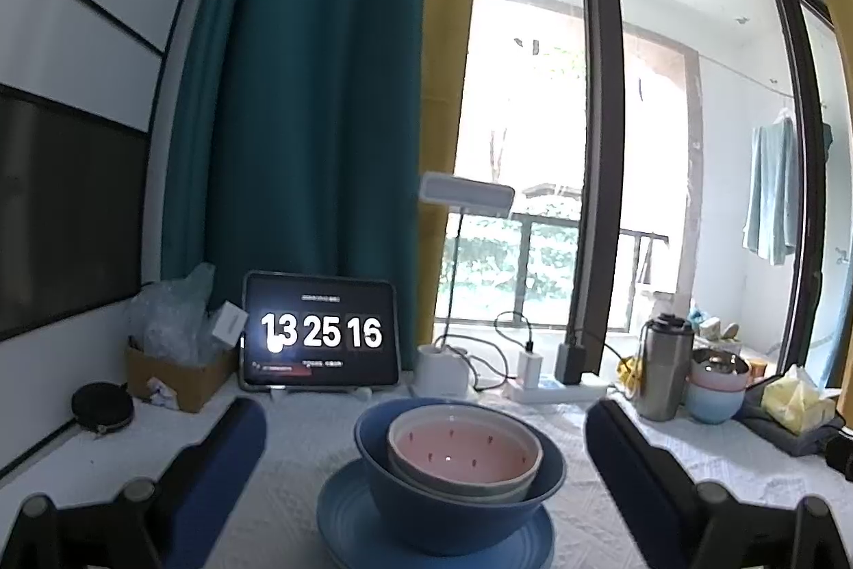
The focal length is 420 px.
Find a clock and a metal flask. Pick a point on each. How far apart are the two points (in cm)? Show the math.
Clock: pixel (312, 331), depth ≈ 62.2 cm
Metal flask: pixel (669, 337), depth ≈ 56.3 cm
Difference across the image ≈ 54.7 cm
Depth difference = 62.2 - 56.3 = 5.9 cm
Straight-line distance = √(difference across the image² + depth difference²) = √(54.7² + 5.9²) = 55.0 cm
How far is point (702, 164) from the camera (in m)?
2.111
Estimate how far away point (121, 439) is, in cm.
36.4
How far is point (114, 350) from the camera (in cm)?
46.2
